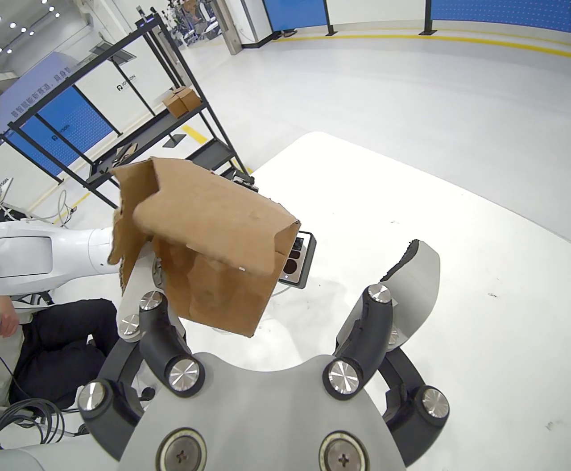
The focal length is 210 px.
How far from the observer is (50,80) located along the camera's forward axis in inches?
117.63

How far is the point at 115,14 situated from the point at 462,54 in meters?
5.17

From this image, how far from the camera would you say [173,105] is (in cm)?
116.7

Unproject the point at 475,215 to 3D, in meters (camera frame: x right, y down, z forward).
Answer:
(0.350, -0.030, 0.342)

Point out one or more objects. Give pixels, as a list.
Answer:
- carton (213, 249)

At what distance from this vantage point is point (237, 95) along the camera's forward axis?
2.81m

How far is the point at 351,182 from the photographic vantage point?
48.2 centimetres

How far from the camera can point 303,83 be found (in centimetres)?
234.3

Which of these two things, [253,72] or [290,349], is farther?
[253,72]

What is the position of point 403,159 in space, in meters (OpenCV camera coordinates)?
(0.833, -0.465, 1.314)

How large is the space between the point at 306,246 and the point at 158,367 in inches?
8.05

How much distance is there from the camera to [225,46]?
4141mm

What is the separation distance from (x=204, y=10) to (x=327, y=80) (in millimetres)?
3432

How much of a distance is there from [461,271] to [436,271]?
324mm

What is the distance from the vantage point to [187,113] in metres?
1.19

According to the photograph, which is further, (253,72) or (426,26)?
(253,72)

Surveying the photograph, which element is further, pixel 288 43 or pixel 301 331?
pixel 288 43

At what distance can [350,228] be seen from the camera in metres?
0.42
